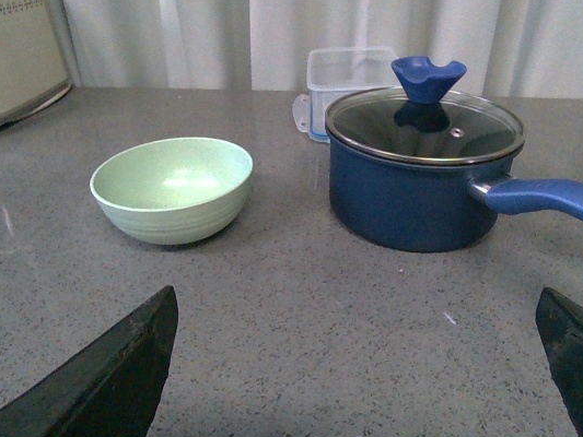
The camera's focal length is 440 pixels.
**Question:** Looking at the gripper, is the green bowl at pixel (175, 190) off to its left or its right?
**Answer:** Left.

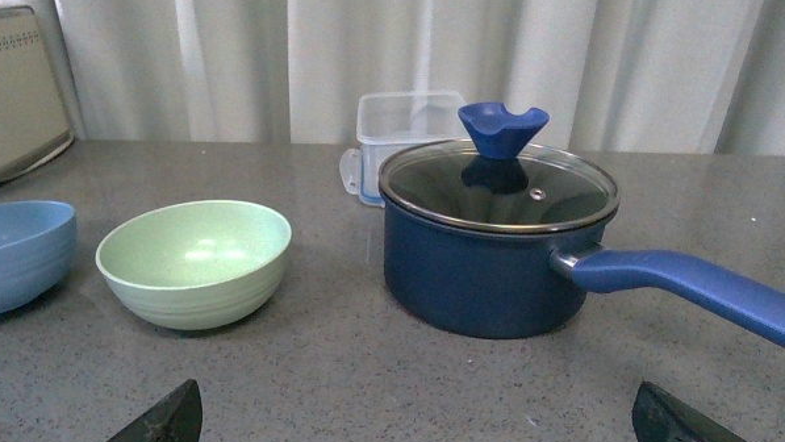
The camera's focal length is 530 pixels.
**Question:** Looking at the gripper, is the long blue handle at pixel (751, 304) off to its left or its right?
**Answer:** Right.

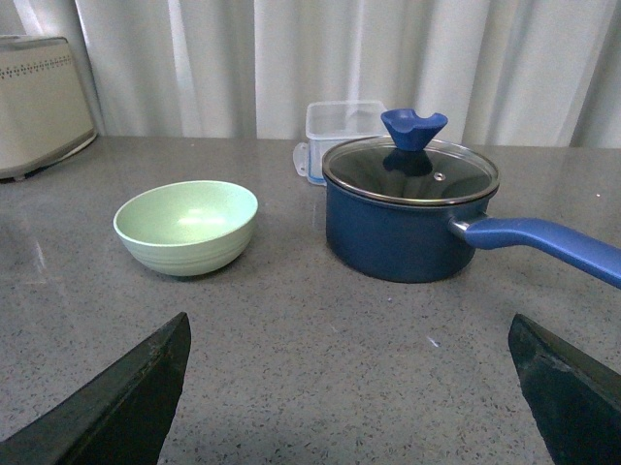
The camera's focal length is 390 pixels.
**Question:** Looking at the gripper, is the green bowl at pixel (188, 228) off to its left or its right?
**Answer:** Left.

